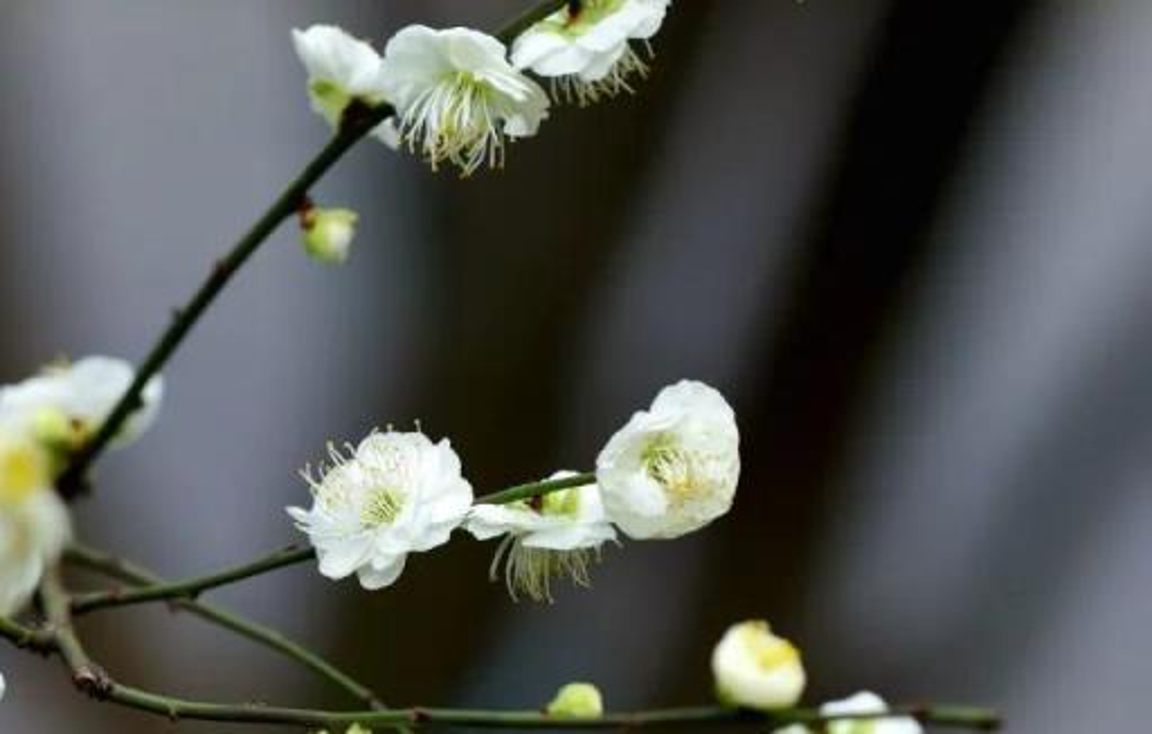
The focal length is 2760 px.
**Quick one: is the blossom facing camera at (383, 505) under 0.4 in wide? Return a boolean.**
False

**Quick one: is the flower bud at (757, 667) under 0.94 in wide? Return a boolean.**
True

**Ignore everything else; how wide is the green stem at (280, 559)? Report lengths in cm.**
0.2 cm

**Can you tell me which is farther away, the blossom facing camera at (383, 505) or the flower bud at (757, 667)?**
The blossom facing camera

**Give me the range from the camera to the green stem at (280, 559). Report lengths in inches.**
15.4 in

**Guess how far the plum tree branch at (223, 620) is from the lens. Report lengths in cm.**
43.1 cm

